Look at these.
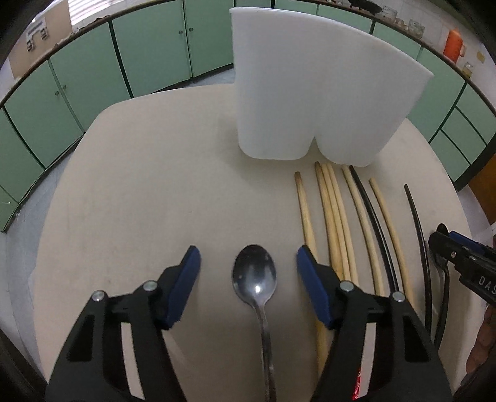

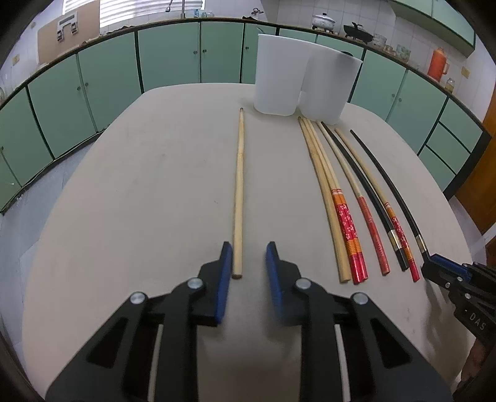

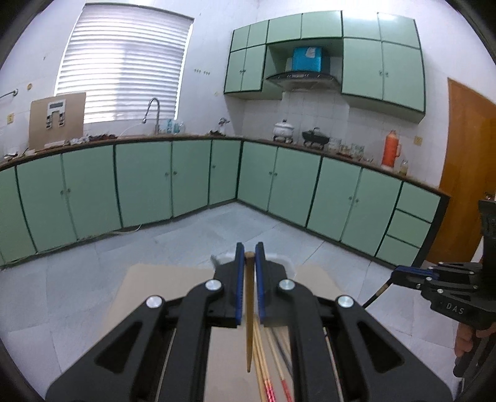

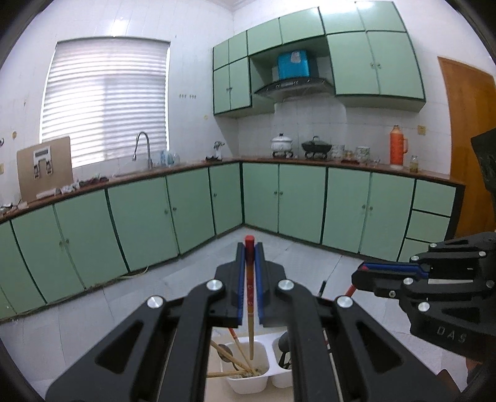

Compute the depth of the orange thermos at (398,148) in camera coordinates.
43.3 inches.

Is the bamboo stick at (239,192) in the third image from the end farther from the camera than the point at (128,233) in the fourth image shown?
No.

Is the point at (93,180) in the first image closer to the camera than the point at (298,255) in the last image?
Yes.

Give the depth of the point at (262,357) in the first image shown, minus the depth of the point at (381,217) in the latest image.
-44.6 inches.

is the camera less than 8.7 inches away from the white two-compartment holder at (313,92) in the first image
Yes.

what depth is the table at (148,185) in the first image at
5.7 inches.

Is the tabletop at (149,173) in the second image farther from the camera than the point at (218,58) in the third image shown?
No.

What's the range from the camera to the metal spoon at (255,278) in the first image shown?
4.1 inches.

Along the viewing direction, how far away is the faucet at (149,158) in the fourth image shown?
65.1 inches.

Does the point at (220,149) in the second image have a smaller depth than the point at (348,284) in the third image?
Yes.

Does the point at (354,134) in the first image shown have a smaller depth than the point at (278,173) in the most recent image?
Yes.

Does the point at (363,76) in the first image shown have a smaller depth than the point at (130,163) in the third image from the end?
Yes.

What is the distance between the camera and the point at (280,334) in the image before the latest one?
12.4 inches.

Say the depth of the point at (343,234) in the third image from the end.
5.5 inches.

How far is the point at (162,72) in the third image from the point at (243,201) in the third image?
72.3 inches.

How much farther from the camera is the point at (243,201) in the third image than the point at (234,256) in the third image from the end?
86.4 inches.

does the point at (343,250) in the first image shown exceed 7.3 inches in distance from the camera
No.

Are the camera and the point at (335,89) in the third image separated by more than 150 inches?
No.

